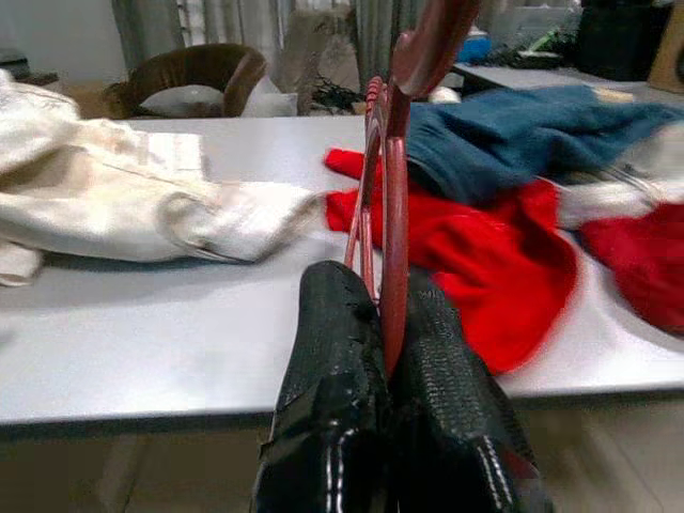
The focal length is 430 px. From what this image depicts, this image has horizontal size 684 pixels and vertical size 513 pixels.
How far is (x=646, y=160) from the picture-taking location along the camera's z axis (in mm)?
445

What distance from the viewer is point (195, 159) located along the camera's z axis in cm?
54.9

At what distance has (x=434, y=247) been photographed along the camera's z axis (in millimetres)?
312

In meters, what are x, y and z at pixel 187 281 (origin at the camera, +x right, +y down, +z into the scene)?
(-0.122, 0.022, 0.341)

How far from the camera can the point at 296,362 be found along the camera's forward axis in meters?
0.064

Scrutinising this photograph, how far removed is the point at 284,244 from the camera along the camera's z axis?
371mm

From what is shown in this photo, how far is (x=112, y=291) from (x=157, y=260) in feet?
0.129

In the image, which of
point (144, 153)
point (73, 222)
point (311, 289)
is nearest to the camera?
point (311, 289)

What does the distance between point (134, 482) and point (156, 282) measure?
0.798 m

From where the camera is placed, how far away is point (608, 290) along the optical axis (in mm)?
329

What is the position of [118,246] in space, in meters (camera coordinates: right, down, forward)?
(-0.166, -0.006, 0.320)

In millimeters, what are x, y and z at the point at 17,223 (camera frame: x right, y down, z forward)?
(-238, -22, 316)

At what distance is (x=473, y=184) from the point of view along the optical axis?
34.7cm

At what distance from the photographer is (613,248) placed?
13.95 inches

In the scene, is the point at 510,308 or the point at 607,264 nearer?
the point at 510,308

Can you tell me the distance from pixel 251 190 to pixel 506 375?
9.49 inches

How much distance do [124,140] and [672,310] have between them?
59.6 centimetres

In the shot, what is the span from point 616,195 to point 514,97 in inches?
5.36

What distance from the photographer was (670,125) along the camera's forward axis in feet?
1.457

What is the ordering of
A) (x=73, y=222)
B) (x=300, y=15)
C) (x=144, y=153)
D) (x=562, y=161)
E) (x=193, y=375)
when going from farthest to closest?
(x=300, y=15) → (x=144, y=153) → (x=562, y=161) → (x=73, y=222) → (x=193, y=375)

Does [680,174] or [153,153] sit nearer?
[680,174]

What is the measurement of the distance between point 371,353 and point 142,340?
0.260 meters

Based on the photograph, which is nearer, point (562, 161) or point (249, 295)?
point (249, 295)
